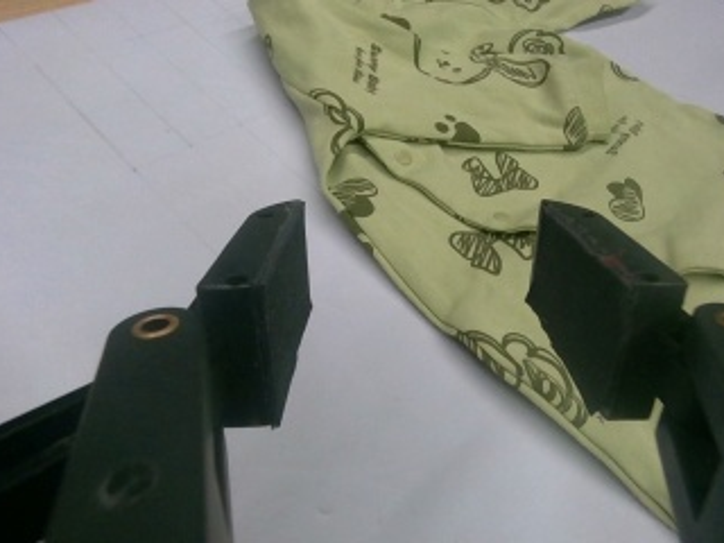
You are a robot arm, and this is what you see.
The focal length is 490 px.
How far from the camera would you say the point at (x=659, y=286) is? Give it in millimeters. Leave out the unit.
74
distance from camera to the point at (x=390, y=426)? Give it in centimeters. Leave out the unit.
18.2
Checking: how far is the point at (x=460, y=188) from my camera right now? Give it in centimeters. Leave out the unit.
24.8
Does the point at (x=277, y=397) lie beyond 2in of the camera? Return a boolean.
True
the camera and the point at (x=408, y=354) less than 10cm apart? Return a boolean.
False
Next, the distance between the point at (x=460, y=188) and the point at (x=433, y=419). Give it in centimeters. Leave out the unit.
11.9
